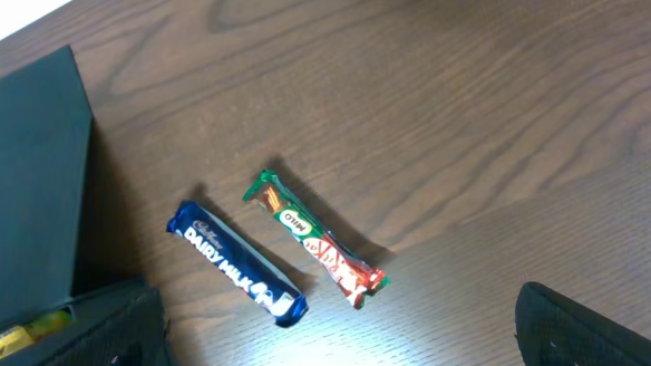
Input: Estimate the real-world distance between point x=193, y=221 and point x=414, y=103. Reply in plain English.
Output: Roughly 21.5 cm.
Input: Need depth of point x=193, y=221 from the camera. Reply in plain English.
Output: Its depth is about 31.5 cm.
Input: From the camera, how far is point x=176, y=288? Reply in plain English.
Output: It's roughly 34.3 cm from the lens.
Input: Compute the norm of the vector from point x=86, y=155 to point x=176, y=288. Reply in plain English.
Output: About 14.8 cm.
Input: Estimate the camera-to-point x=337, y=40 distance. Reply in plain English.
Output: Approximately 31.9 cm.
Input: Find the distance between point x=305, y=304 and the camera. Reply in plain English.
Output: 29.9 cm, roughly.
